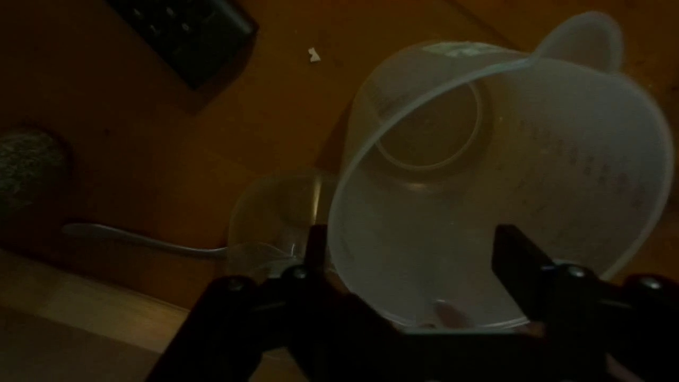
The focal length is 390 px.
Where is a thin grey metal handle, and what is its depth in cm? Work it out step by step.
Position in the image: (78, 229)
Opposite edges: (62, 226), (225, 254)
Size in pixels = √((225 - 62)² + (254 - 226)²) = 165 px
Actual size ≈ 12.2 cm
Distance from the camera = focal length × actual size / size in pixels = 390 × 12.2 / 165 = 28.8 cm
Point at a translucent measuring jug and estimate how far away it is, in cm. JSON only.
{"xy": [503, 136], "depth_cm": 24.0}
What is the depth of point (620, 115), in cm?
14.4
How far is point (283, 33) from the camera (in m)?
0.235
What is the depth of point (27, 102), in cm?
25.0
